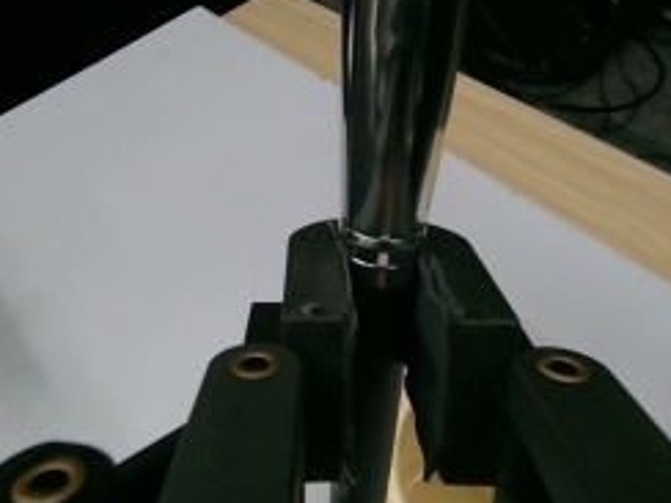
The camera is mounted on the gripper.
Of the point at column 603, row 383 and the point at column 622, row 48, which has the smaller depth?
point at column 603, row 383
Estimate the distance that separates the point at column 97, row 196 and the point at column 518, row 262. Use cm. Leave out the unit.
31.2
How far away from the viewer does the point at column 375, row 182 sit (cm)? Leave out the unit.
8.7
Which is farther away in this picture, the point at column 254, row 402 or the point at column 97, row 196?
point at column 97, row 196
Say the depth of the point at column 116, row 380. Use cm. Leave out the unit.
35.4
